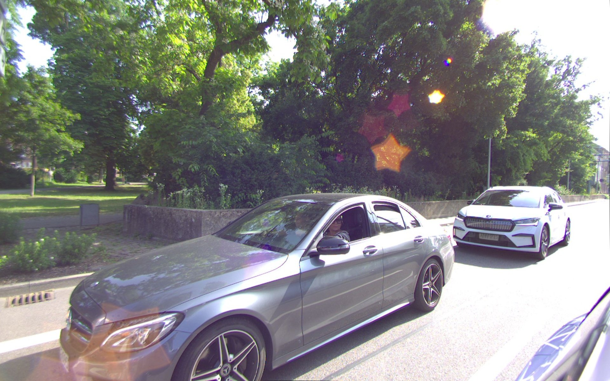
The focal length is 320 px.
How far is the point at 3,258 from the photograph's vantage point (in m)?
5.45

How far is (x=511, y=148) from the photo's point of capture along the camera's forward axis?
21.3 m

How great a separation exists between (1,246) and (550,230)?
1169 centimetres

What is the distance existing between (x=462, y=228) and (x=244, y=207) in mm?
5422

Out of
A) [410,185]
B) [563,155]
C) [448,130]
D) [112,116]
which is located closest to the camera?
[410,185]

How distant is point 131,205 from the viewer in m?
7.94

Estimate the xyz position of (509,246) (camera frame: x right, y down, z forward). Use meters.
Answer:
(4.48, 1.24, 6.78)

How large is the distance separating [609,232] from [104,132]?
1435 inches

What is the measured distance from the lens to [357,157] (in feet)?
49.1

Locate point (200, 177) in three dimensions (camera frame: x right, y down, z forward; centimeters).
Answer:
(-275, -26, 862)

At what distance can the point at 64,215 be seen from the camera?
1233cm

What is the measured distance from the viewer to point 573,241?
8.66 m

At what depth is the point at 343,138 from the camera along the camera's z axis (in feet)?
45.9

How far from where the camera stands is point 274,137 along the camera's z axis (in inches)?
864

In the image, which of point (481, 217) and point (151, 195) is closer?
point (481, 217)

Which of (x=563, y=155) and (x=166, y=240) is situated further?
(x=563, y=155)

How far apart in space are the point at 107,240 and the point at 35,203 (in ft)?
51.2

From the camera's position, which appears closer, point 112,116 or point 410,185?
point 410,185

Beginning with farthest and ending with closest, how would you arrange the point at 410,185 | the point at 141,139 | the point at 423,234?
the point at 141,139 > the point at 410,185 > the point at 423,234

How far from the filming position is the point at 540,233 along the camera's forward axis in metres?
6.65

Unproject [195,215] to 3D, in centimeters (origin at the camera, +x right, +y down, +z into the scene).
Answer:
(-240, 63, 722)

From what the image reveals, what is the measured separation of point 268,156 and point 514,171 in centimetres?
2070

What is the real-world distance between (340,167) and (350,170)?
1.33 feet
